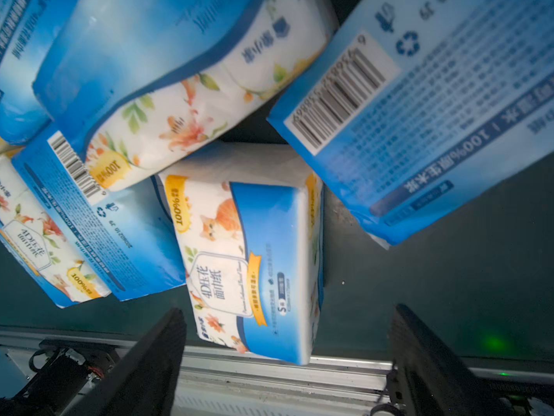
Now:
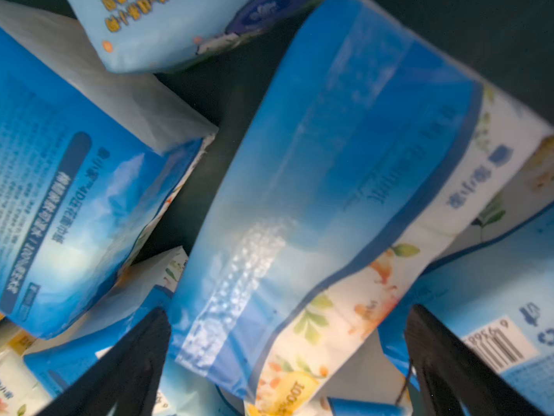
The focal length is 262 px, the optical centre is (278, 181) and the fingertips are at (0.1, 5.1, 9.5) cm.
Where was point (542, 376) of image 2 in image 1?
[409, 104]
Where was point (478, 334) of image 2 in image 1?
[334, 68]
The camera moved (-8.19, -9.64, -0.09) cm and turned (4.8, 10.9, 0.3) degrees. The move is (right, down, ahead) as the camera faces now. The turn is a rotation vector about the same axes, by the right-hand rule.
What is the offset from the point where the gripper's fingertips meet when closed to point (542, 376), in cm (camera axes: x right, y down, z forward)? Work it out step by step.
Same point in image 1: (409, 104)
Lens distortion: small
Without the rotation = (409, 104) rotated by (-4.8, -10.9, -0.3) degrees = (349, 131)
Disparity in y = 131 - 376 = -245 px
Pixels from centre = 131 - 181 = -50 px
Depth = (focal length × move down - pixels from centre × move ahead) / disparity = (262 × (-9.64) - (-50) × (-0.09)) / (-245) = (-2525.68 - 4.5) / (-245) = -2530.18 / (-245) = 10.3 cm
Right of the camera ≈ 10.4 cm
Down from the camera ≈ 7.2 cm
Offset = (right, down, depth) - fingertips = (10.4, 7.2, 10.3) - (0.1, 5.1, 9.5) = (10.3, 2.1, 0.8) cm
Would closing now pinch that exact spot? no
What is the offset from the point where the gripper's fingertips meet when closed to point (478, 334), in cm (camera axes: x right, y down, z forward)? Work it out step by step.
Same point in image 1: (334, 68)
Lens distortion: small
Without the rotation = (334, 68) rotated by (-4.8, -10.9, -0.3) degrees = (282, 95)
Disparity in y = 95 - 334 = -239 px
Pixels from centre = 95 - 181 = -86 px
Depth = (focal length × move down - pixels from centre × move ahead) / disparity = (262 × (-9.64) - (-86) × (-0.09)) / (-239) = (-2525.68 - 7.74) / (-239) = -2533.42 / (-239) = 10.6 cm
Right of the camera ≈ 8.1 cm
Down from the camera ≈ 5.8 cm
Offset = (right, down, depth) - fingertips = (8.1, 5.8, 10.6) - (0.1, 5.1, 9.5) = (8.0, 0.7, 1.1) cm
Would closing now pinch that exact spot? no
